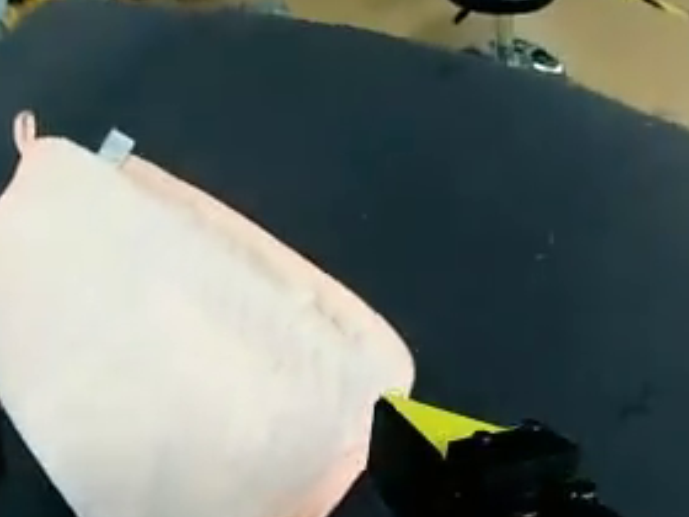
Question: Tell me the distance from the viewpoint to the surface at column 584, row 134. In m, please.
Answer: 0.329

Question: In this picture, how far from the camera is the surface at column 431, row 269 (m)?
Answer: 0.304

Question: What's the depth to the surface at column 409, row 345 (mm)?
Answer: 282

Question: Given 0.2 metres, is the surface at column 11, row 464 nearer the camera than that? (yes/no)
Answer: No

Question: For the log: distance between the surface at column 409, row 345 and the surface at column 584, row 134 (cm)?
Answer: 19.2

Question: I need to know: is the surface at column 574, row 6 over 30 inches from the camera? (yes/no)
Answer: Yes

